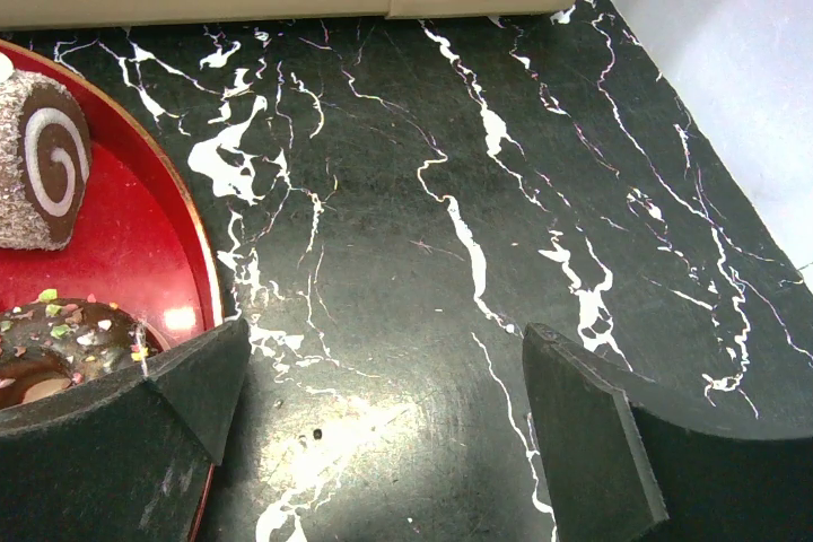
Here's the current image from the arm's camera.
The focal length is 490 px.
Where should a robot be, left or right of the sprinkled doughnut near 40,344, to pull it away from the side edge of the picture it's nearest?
right
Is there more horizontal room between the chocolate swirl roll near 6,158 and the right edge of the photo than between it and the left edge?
yes
